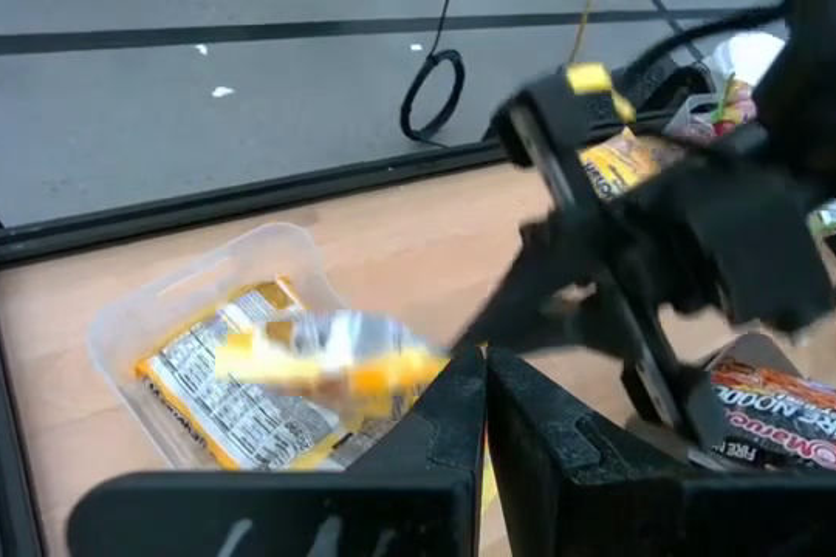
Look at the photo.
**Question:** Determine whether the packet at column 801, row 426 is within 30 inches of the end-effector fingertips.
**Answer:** yep

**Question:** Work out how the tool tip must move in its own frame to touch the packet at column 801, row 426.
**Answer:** right: 9.4 inches, down: 6.1 inches, forward: 7.6 inches

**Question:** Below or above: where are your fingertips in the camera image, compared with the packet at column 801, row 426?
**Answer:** above

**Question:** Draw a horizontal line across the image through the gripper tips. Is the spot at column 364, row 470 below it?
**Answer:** yep

